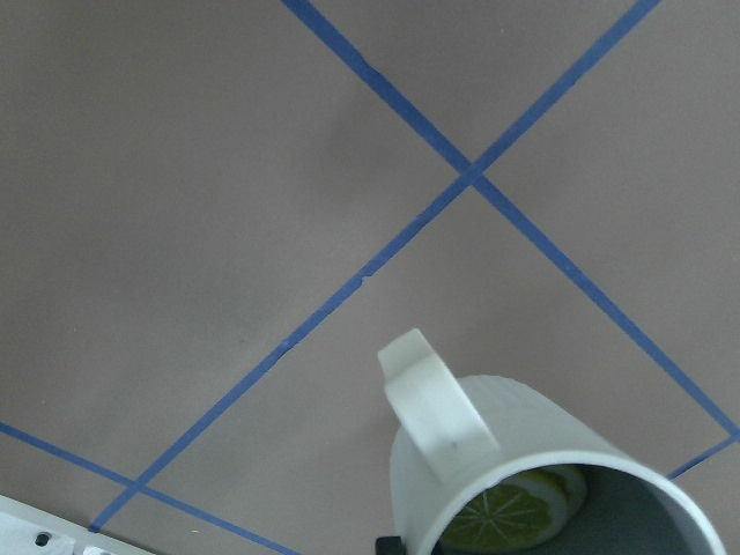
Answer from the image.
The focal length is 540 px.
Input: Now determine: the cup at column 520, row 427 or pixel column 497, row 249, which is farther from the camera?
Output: Probably pixel column 497, row 249.
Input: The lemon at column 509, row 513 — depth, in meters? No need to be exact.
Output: 0.22 meters from the camera.
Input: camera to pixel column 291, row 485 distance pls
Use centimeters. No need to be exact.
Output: About 49 centimeters from the camera.
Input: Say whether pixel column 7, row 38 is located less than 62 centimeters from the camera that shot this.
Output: Yes.
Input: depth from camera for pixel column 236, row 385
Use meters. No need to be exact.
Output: 0.42 meters.
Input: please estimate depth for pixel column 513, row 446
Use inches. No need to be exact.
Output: Close to 7 inches.
